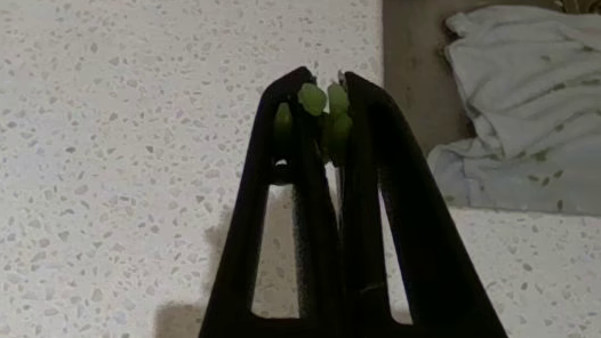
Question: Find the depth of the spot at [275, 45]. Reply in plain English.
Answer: The depth is 35.1 cm.

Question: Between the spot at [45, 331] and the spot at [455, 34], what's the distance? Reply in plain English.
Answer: About 45.0 cm, straight-line.

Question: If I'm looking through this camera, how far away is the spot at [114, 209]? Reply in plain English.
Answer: It's roughly 32.1 cm from the lens.

